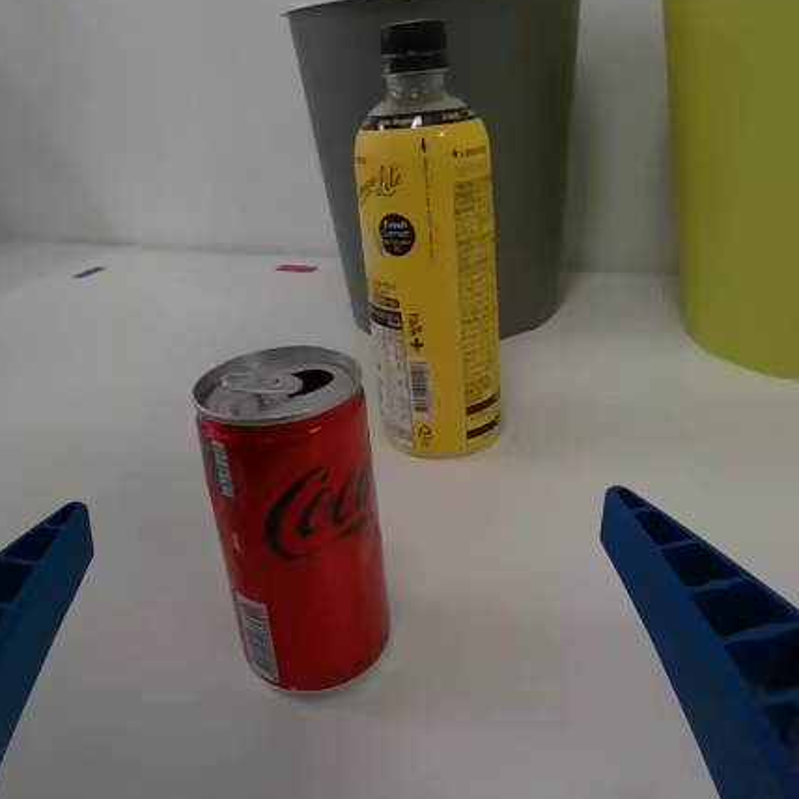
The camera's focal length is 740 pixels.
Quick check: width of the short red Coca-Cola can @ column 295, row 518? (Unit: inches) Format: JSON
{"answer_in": 2.0}
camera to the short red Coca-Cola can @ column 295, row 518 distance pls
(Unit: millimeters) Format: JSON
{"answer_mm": 214}
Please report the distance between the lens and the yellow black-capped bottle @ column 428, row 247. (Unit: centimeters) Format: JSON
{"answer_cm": 32.9}
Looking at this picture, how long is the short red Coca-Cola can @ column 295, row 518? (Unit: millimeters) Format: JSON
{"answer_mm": 113}
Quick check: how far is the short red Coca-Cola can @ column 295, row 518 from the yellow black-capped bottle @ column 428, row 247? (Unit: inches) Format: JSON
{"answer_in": 6.1}
